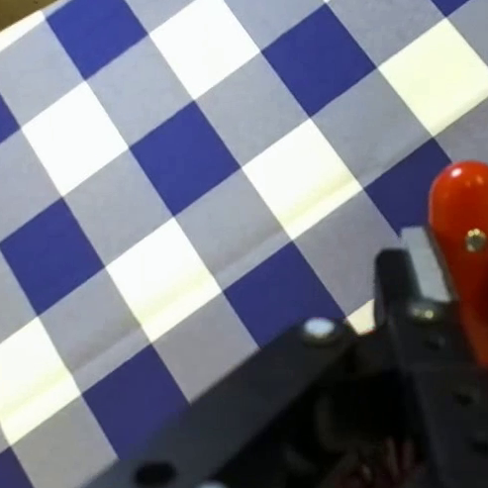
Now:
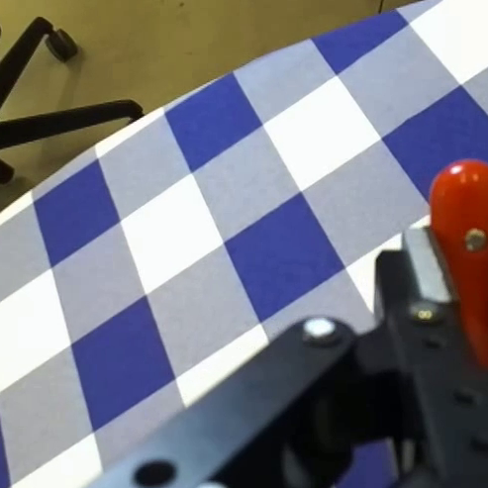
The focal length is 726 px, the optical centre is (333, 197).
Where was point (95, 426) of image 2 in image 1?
[38, 311]
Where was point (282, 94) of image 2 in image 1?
[163, 3]
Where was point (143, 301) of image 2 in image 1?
[60, 202]
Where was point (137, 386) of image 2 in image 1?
[71, 275]
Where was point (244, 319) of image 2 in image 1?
[159, 213]
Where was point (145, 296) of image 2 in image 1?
[61, 198]
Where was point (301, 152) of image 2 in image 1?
[189, 63]
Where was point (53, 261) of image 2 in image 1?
out of view
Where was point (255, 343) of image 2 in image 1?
[172, 234]
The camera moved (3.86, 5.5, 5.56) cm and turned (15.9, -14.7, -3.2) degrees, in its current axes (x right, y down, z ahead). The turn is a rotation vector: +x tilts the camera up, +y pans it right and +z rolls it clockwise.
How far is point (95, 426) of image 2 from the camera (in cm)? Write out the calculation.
Same point in image 1: (38, 311)
Lens distortion: small
Corrected for the turn = (38, 311) rotated by (-15.9, 14.7, 3.2) degrees = (213, 505)
Disparity in x = 213 − 95 = 118 px
Pixels from centre = 213 − 333 = -120 px
Depth = (focal length × move right − pixels from centre × move ahead) ÷ disparity = (726 × 3.86 − (-120) × 5.56) ÷ 118 = (2802.36 − (-667.2)) ÷ 118 = 3469.56 ÷ 118 = 29.4 cm
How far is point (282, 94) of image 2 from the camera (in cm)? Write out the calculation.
Same point in image 1: (163, 3)
Lens distortion: small
Corrected for the turn = (163, 3) rotated by (-15.9, 14.7, 3.2) degrees = (361, 208)
Disparity in y = 208 − 94 = 114 px
Pixels from centre = 208 − 197 = 11 px
Depth = (focal length × move down − pixels from centre × move ahead) ÷ disparity = (726 × 5.5 − 11 × 5.56) ÷ 114 = (3993 − 61.16) ÷ 114 = 3931.84 ÷ 114 = 34.5 cm
